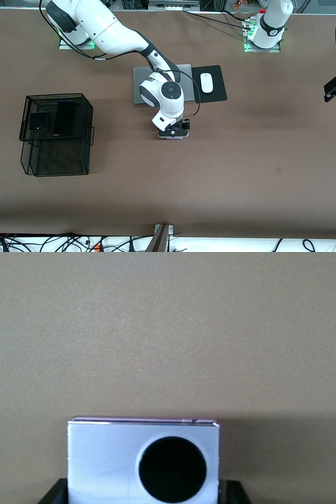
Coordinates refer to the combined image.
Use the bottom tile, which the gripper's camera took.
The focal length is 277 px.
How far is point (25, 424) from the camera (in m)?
0.150
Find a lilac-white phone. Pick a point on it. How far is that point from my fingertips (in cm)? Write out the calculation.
Where the fingertips would meet: at (151, 488), depth: about 16.4 cm
Lilac-white phone: at (143, 483), depth: about 12.8 cm
Forward = object depth - fingertip depth = 12.8 - 16.4 = -3.6 cm
Right of the fingertips: about -0.1 cm
Down from the fingertips: about -1.5 cm
Straight-line distance = sqrt(forward^2 + right^2 + down^2) = sqrt((-3.6)^2 + (-0.1)^2 + (-1.5)^2) = 3.9 cm
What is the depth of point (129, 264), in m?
0.148
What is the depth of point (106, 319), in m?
0.148
